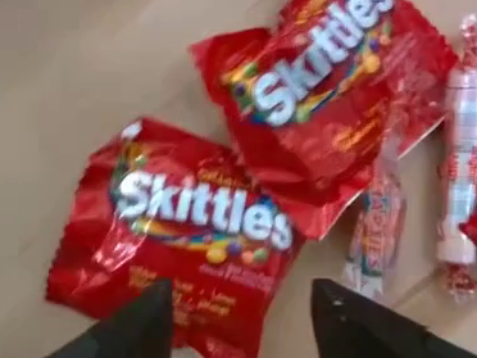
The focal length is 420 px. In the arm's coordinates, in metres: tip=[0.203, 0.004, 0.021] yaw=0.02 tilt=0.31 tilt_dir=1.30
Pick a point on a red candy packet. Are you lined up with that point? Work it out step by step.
Red candy packet: at (175, 220)
Spot straight below the gripper: (234, 282)
Gap right in the picture: about -0.019 m
Gap up in the picture: about 0.018 m
Picture right, in the arm's axes = (cos(yaw), sin(yaw)) = (cos(0.02), sin(0.02)) = (1.000, 0.020)
Picture up, in the arm's axes = (-sin(yaw), cos(yaw)) = (-0.020, 1.000)
Move = gap right * picture right + gap up * picture up = -0.019 * (1.000, 0.020) + 0.018 * (-0.020, 1.000) = (-0.019, 0.018) m
Target = tip + move = (0.203, 0.004) + (-0.019, 0.018) = (0.184, 0.022) m
Distance to move = sqrt((-0.019)^2 + 0.018^2) = 0.026 m
Lined up (within 0.02 m)? 0.026 >= 0.02, so no
